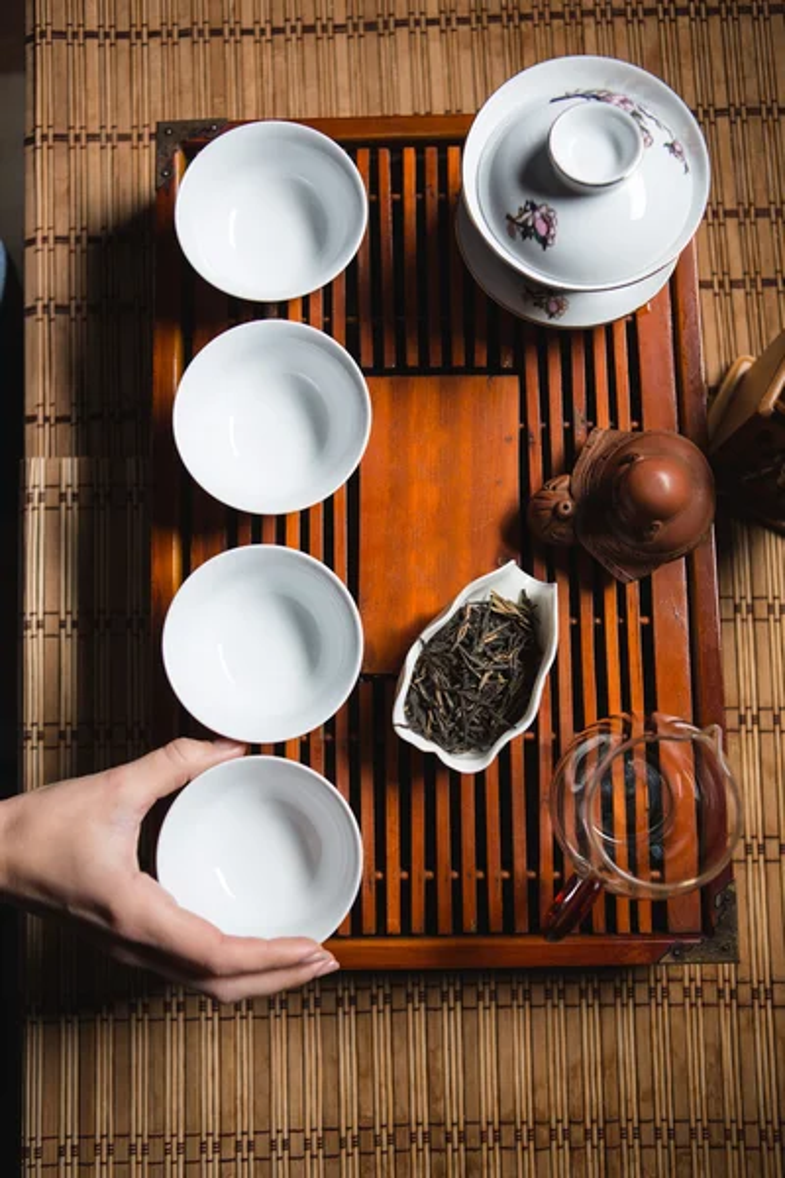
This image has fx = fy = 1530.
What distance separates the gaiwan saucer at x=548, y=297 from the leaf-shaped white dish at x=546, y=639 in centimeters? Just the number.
16.1

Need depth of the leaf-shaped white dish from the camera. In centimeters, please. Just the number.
71.3

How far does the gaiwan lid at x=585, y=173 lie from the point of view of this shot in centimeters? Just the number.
64.9

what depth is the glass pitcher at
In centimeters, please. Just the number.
71.9

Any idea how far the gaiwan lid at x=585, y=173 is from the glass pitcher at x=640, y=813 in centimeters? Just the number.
29.2

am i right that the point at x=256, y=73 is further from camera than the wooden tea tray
yes

